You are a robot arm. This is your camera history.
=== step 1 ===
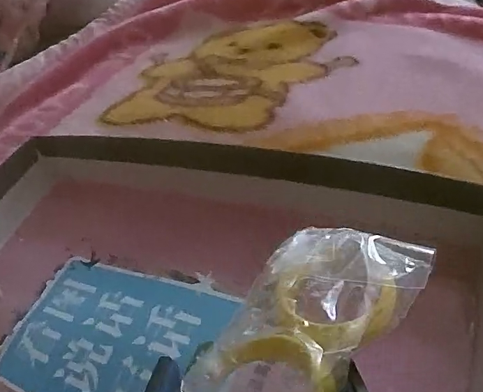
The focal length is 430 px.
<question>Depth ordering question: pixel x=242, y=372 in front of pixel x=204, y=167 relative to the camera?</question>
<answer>yes</answer>
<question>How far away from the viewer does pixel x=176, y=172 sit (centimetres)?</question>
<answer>25.0 cm</answer>
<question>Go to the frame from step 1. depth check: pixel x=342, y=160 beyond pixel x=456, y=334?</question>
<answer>yes</answer>
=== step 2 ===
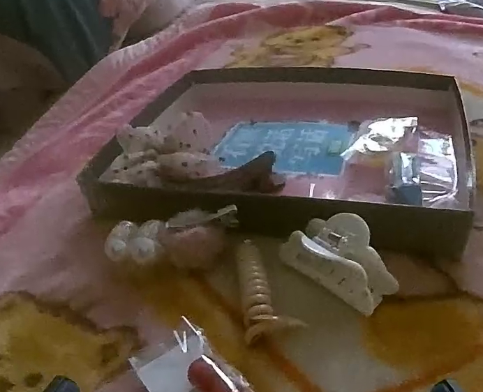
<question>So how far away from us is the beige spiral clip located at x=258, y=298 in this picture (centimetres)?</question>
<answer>23.6 cm</answer>
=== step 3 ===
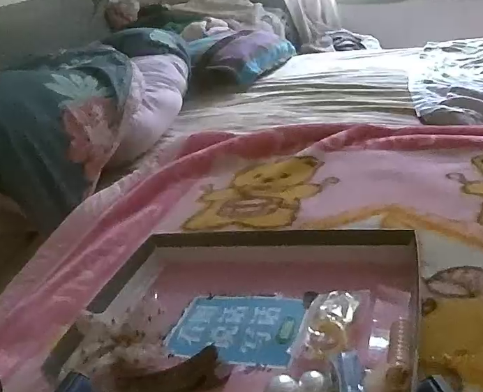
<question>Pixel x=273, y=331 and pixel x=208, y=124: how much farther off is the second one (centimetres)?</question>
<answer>69.7 cm</answer>
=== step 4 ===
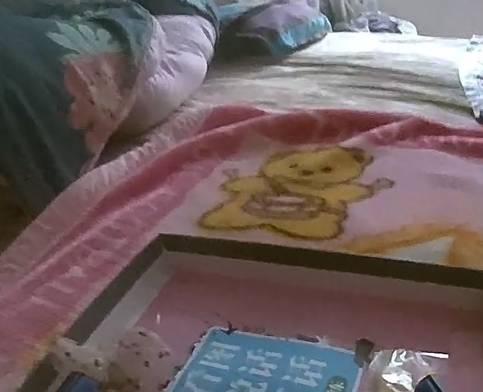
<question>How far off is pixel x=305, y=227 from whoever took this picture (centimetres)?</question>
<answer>42.8 cm</answer>
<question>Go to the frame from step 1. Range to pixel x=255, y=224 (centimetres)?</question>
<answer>22.6 cm</answer>
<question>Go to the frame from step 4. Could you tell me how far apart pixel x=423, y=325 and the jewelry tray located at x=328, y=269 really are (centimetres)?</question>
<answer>8.8 cm</answer>
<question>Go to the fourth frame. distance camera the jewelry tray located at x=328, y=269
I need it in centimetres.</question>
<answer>33.4 cm</answer>
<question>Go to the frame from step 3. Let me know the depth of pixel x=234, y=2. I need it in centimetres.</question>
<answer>235.9 cm</answer>
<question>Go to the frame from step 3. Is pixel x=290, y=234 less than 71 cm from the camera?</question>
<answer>yes</answer>
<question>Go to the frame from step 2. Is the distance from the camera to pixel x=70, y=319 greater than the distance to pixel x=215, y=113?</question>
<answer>no</answer>
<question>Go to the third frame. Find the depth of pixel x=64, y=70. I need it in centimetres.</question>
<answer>73.1 cm</answer>
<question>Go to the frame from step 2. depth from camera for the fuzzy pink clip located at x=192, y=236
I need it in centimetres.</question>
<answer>26.7 cm</answer>
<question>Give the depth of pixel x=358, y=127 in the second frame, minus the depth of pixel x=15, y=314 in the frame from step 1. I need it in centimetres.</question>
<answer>18.9 cm</answer>
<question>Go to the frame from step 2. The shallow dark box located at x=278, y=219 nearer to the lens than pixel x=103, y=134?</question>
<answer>yes</answer>
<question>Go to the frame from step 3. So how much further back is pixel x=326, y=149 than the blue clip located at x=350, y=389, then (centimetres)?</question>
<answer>44.8 cm</answer>
